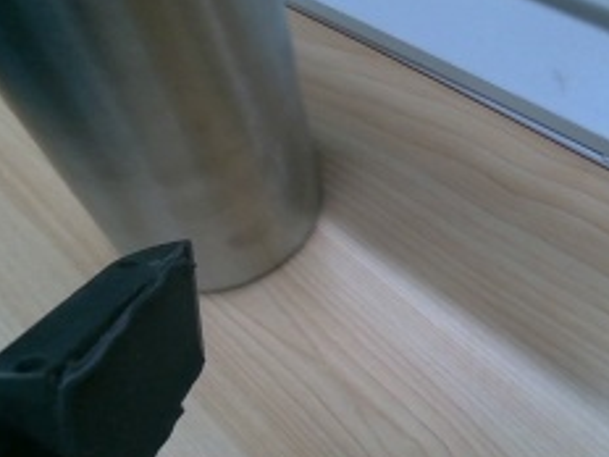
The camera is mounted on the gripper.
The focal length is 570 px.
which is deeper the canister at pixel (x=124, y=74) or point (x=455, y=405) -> Point (x=455, y=405), it's more distant.
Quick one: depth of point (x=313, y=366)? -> Point (x=313, y=366) sits about 20.2 cm away.
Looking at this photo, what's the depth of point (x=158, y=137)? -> 16.3 cm or so.
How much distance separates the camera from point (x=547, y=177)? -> The camera is 23.4 cm from point (x=547, y=177).
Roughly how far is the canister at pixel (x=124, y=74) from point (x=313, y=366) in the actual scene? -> Looks like 11.2 cm.
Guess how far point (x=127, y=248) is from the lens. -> Around 21.0 cm.
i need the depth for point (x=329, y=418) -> Maybe 19.0 cm.
